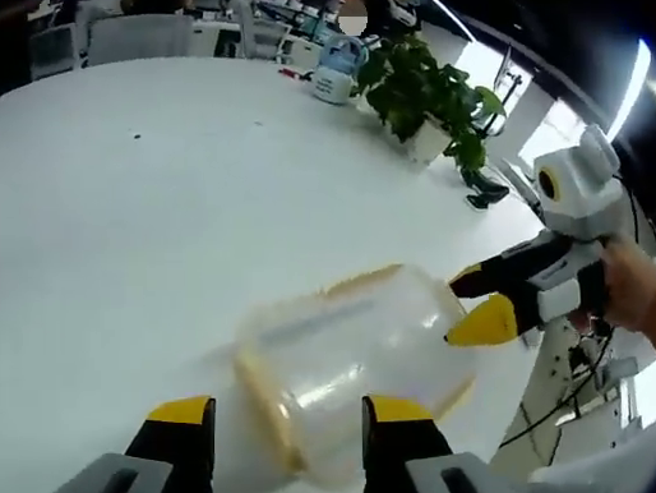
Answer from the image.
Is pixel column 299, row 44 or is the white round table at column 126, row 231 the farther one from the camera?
pixel column 299, row 44
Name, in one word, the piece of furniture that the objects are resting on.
Table
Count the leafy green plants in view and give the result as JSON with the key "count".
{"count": 1}
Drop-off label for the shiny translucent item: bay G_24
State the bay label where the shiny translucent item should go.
The shiny translucent item should go to bay G_24.
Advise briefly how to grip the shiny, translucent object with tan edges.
Grip gently by the edges.
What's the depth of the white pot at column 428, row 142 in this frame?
0.538m
